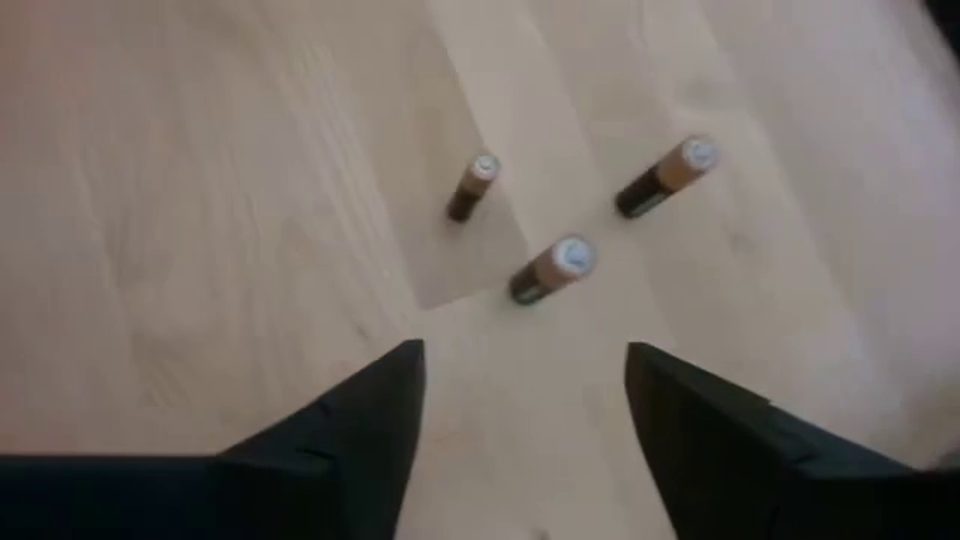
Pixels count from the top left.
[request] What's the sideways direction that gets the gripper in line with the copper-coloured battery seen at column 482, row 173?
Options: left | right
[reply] left
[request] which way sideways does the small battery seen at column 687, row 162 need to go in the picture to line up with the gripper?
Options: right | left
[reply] left
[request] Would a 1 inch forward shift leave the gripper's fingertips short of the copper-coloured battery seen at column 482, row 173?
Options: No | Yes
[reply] Yes
